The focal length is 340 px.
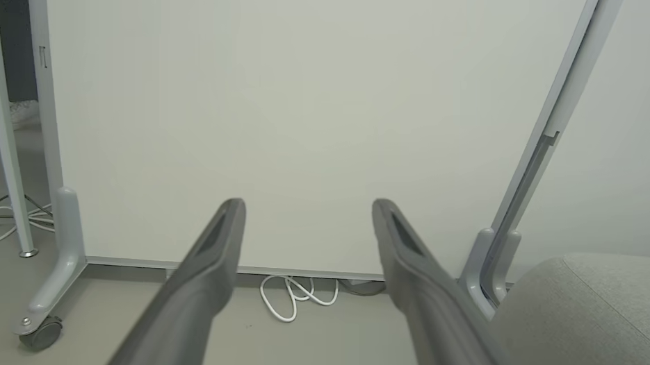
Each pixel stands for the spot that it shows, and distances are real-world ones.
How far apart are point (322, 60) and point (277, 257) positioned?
1.506 ft

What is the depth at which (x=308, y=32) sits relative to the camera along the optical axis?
0.619 metres

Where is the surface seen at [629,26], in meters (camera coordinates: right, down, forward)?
(0.633, -0.325, 0.686)

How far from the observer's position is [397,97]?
690 millimetres

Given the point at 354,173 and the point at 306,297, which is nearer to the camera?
the point at 354,173

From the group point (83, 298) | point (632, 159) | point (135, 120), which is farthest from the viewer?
point (632, 159)

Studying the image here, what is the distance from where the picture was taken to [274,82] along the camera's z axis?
0.647 m

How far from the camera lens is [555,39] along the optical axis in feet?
2.236

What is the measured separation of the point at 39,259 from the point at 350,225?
77.8 centimetres

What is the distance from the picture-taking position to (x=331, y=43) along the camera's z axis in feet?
2.074

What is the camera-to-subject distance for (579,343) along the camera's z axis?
482mm

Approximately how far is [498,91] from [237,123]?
54.2 cm

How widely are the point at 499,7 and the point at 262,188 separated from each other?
588mm

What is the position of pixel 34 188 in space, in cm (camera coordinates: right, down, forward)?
(-99.2, 2.0, 112.4)

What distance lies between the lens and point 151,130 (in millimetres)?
653

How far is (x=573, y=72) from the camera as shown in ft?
2.358

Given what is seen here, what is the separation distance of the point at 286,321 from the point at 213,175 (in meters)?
0.377

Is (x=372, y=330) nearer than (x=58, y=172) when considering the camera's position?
No

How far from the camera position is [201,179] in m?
0.708

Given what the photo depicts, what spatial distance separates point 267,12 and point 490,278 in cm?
85.2

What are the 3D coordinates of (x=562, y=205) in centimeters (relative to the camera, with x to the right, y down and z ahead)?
(60.7, 5.8, 86.1)

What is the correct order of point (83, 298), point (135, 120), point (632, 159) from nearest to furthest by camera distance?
point (135, 120), point (83, 298), point (632, 159)
